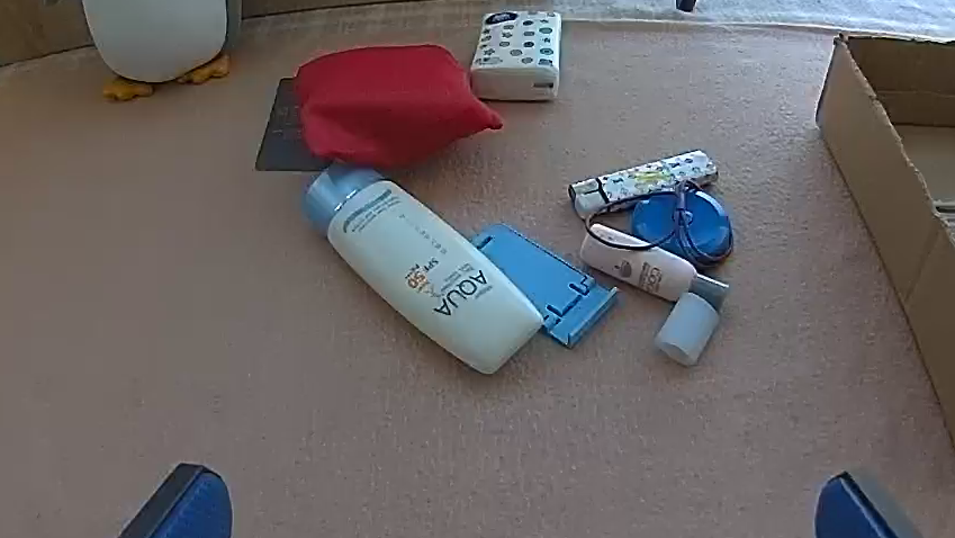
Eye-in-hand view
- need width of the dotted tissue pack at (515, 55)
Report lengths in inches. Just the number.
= 2.1
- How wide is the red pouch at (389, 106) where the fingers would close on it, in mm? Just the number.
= 94
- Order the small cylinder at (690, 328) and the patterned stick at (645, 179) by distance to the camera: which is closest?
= small cylinder
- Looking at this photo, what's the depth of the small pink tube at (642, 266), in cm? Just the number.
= 32.4
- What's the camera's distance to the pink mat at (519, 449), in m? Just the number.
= 0.279
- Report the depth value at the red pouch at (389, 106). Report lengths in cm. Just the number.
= 34.9
